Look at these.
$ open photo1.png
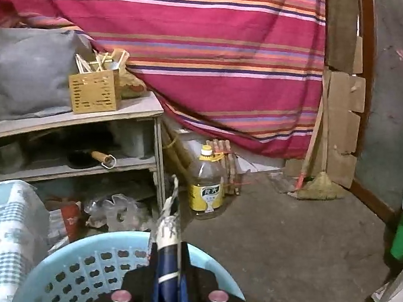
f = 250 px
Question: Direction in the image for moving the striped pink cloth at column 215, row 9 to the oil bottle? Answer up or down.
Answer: down

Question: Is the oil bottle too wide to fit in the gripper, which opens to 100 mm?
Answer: yes

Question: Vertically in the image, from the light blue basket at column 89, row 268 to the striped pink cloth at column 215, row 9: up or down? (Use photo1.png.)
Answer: up

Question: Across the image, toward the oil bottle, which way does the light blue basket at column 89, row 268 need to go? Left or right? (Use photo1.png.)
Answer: right

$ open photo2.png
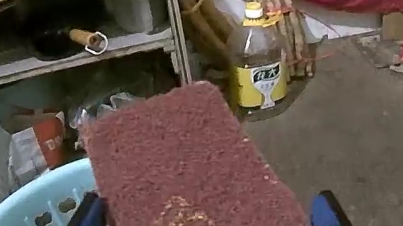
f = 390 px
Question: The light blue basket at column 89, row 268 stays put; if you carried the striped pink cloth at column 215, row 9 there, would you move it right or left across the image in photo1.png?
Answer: left

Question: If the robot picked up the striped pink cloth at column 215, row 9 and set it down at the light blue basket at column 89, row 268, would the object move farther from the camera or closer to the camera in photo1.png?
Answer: closer

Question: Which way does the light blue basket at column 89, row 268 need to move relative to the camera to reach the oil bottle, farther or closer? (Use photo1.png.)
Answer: farther

